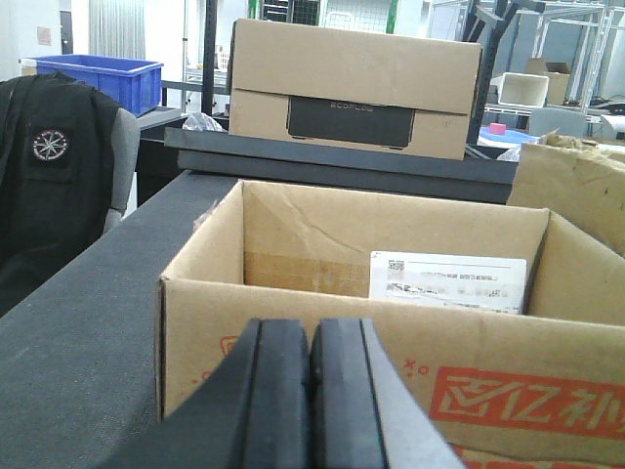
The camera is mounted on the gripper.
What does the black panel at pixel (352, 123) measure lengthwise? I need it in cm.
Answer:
Somewhere around 24.2 centimetres.
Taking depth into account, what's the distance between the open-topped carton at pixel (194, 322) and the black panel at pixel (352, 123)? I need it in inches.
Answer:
Around 30.8 inches.
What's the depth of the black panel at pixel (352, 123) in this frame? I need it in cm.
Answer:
Looks like 93.6 centimetres.
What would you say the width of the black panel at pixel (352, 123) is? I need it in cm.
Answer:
Best guess: 7.9 centimetres.
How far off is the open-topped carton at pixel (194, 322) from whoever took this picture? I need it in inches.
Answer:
Somewhere near 7.8 inches.
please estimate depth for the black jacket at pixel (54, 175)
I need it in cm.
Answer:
The camera is 102.4 centimetres from the black jacket at pixel (54, 175).
